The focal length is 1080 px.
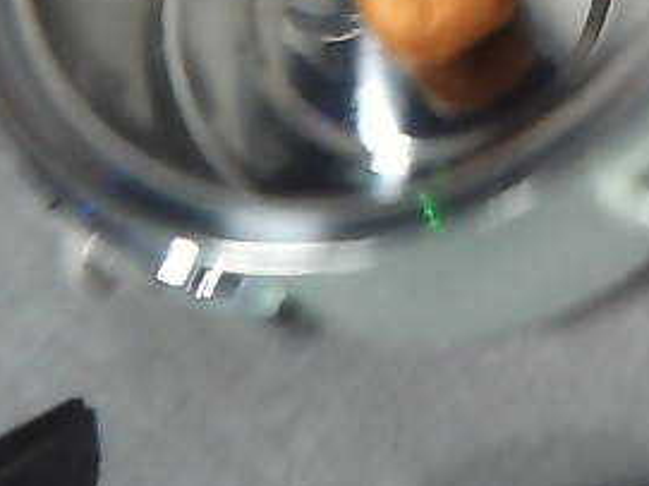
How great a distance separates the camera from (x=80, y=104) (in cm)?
31.3

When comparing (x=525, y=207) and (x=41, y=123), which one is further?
(x=41, y=123)

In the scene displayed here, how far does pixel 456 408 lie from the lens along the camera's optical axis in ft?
1.241

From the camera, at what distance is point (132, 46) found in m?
0.361

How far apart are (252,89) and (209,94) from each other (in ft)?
0.056

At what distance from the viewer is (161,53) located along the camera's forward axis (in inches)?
14.69

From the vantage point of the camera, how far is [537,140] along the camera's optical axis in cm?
25.5

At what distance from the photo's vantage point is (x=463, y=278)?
0.909 feet

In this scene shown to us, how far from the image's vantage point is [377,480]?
38.3 cm

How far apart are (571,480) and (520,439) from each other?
0.071ft

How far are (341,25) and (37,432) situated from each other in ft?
0.976

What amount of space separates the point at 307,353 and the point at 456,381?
0.187ft

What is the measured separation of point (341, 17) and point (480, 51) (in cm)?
5.9

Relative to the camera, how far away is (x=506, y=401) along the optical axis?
0.372 meters

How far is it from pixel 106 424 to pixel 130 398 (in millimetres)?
13

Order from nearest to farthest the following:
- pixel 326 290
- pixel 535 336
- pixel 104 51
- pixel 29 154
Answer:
pixel 326 290, pixel 29 154, pixel 104 51, pixel 535 336

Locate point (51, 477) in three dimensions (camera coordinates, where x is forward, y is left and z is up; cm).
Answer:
(11.3, 2.6, -2.3)

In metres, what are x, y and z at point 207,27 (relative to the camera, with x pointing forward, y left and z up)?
(0.389, 0.041, 0.076)

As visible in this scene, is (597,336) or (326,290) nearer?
(326,290)

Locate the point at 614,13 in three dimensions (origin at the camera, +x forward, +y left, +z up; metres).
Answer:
(0.348, -0.096, 0.076)

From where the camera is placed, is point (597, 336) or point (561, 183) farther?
point (597, 336)

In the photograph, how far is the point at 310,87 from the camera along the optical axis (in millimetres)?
392

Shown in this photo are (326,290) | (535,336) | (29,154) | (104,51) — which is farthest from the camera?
(535,336)
